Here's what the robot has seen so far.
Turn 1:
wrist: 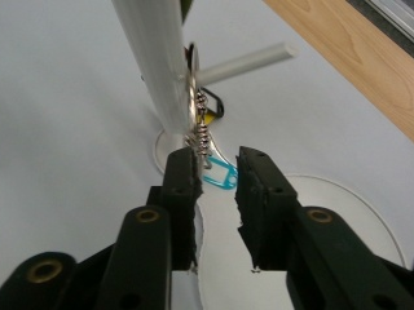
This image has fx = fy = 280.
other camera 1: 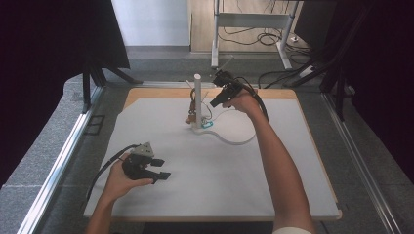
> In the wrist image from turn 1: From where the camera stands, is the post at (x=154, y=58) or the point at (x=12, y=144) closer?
post at (x=154, y=58)
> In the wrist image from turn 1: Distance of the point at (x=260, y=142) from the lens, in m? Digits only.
0.271
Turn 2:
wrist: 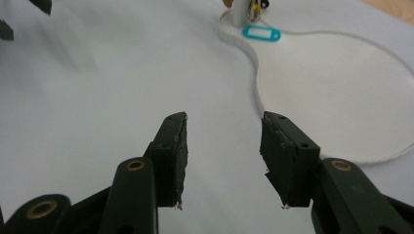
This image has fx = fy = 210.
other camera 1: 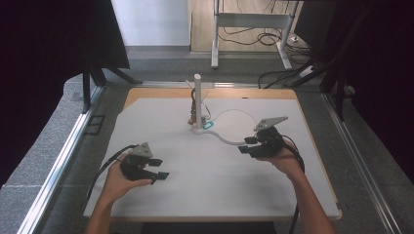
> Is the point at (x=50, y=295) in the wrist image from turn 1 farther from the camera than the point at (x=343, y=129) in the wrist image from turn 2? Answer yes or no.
no
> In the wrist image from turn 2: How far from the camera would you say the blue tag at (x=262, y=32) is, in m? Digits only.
0.271
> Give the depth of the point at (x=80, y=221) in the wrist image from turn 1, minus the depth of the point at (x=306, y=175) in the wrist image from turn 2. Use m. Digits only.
0.182
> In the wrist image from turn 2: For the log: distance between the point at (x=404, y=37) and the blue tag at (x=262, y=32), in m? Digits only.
0.177
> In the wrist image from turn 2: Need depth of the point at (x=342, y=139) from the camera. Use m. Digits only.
0.197
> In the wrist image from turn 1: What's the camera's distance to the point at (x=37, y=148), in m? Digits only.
0.272
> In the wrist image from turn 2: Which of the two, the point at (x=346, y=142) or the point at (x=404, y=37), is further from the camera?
point at (x=404, y=37)
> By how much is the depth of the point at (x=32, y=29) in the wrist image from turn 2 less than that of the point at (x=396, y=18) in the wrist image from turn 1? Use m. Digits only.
0.728
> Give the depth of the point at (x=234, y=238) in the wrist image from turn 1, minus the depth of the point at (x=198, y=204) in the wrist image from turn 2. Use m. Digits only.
0.048
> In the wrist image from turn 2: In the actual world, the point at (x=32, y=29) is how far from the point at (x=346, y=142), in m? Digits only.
0.449
